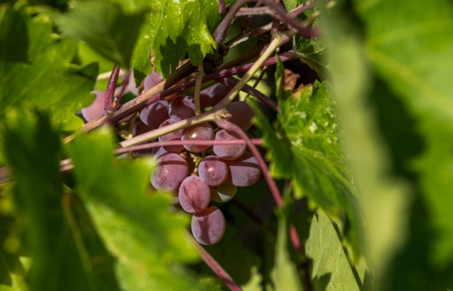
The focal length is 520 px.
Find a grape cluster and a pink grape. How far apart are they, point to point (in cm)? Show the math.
Grape cluster: at (207, 162), depth ≈ 26.3 cm
Pink grape: at (169, 172), depth ≈ 26.2 cm
Offset in the image plane ≈ 2.0 cm
Depth offset = 26.3 - 26.2 = 0.1 cm
Total distance = √(offset in the image plane² + depth offset²) = √(2.0² + 0.1²) = 2.0 cm
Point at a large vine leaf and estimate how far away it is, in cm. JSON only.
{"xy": [312, 151], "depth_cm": 24.8}
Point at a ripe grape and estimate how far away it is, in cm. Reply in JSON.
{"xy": [208, 226], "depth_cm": 27.1}
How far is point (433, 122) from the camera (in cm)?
18.6
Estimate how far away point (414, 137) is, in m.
0.186
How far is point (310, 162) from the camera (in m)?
0.244
